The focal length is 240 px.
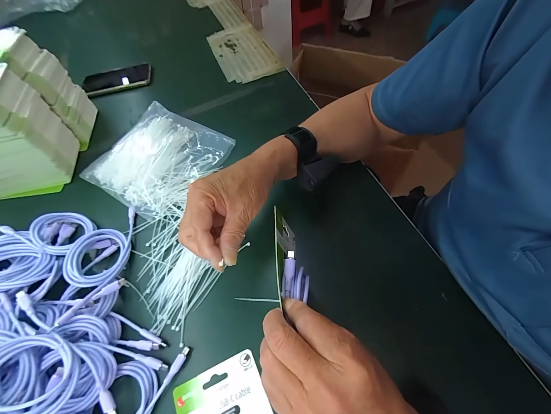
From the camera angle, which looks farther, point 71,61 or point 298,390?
point 71,61

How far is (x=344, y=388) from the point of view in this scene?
159mm

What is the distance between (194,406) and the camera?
27.3 centimetres

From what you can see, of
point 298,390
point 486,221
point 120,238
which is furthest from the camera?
point 120,238

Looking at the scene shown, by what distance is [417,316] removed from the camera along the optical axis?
0.330m

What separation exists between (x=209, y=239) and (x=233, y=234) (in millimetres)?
25

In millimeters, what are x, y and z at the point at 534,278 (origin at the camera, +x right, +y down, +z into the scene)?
(222, 61, 207)

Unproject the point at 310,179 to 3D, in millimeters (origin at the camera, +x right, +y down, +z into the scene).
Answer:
(44, -35, 305)

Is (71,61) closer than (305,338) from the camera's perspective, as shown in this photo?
No

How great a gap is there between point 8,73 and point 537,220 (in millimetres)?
673

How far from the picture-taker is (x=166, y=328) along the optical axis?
317 millimetres

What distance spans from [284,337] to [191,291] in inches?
7.81

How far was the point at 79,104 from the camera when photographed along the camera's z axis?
50.0 centimetres

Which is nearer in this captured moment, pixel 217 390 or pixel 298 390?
pixel 298 390

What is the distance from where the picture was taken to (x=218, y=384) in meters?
0.282

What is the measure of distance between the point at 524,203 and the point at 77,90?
719mm

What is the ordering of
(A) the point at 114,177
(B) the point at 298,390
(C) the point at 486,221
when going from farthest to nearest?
(A) the point at 114,177 > (C) the point at 486,221 > (B) the point at 298,390

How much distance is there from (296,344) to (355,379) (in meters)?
0.043

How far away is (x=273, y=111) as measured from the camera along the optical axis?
509mm

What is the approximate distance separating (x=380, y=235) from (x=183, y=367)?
33.1 cm

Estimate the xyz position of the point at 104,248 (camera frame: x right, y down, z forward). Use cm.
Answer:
(-26.3, 6.3, 37.1)

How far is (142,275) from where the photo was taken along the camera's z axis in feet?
1.154

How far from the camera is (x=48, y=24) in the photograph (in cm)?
76.6
